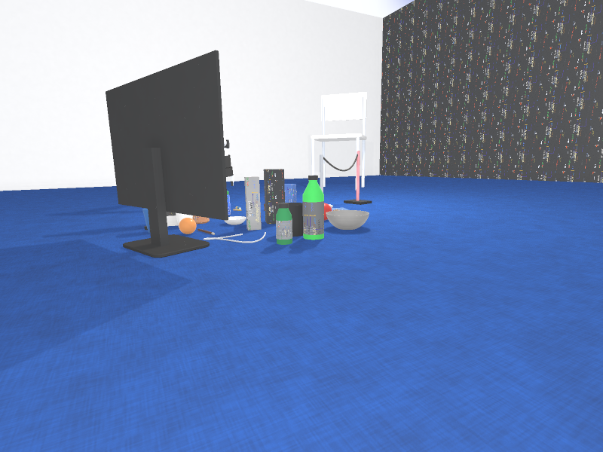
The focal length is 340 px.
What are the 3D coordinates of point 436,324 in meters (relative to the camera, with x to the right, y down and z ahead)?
(0.194, 0.142, 0.490)

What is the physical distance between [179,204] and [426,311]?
0.669m

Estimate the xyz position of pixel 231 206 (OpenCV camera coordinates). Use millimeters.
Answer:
(-388, -107, 1888)

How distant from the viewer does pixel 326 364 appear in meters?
0.398

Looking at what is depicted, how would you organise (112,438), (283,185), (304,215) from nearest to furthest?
(112,438), (304,215), (283,185)

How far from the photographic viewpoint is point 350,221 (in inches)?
44.94

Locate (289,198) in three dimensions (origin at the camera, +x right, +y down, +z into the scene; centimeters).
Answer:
(-6.3, -14.0, 172.6)

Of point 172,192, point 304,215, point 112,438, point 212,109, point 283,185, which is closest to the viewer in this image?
point 112,438

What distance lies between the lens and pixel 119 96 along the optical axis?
3.387 feet

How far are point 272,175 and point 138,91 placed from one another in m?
0.520

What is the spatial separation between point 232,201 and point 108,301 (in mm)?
1591

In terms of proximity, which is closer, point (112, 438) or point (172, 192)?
point (112, 438)

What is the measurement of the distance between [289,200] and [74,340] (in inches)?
51.95

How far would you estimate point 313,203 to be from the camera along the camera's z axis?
1.021 metres

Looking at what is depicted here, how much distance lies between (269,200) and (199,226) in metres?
0.287

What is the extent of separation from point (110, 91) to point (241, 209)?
2.603 feet

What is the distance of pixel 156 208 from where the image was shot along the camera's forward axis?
932 millimetres

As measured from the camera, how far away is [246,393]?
34.9cm

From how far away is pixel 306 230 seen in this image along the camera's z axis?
1045mm

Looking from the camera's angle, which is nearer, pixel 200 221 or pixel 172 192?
pixel 172 192

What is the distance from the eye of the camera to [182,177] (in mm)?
871

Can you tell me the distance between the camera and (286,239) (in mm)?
983

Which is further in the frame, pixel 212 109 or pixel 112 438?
pixel 212 109
